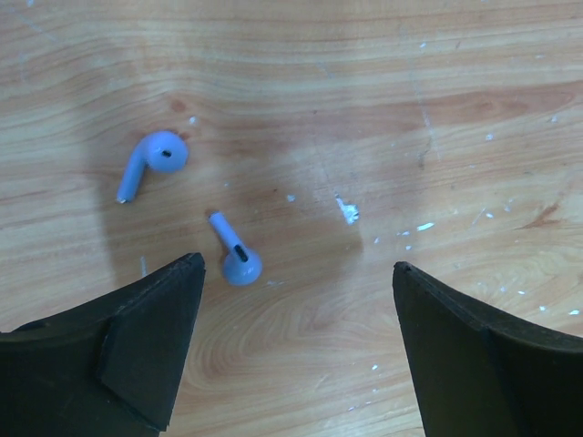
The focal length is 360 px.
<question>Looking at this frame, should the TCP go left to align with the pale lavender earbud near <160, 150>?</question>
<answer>Yes.</answer>
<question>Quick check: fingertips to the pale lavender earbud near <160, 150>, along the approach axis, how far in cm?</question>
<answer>1.9 cm.</answer>
